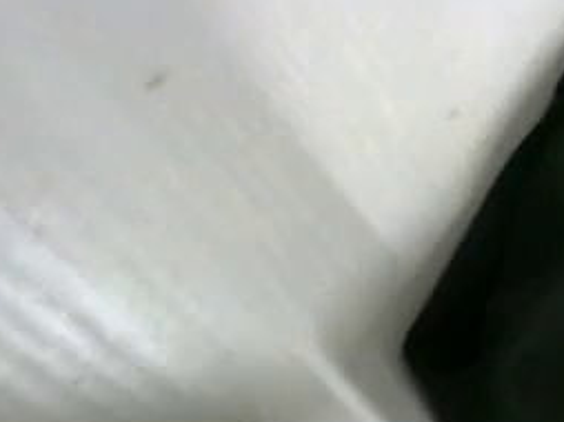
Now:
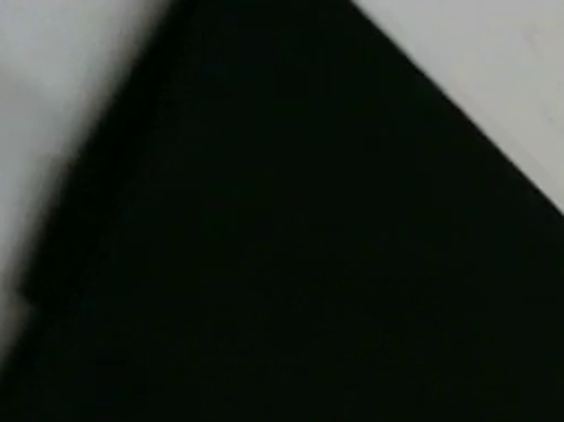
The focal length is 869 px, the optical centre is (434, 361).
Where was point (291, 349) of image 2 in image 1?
out of view
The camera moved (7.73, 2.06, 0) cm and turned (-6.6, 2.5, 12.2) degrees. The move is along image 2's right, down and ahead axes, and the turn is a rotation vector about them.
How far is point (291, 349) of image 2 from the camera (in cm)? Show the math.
Match in image 1: out of view, so can't triangulate
Estimated depth ≈ 22.8 cm
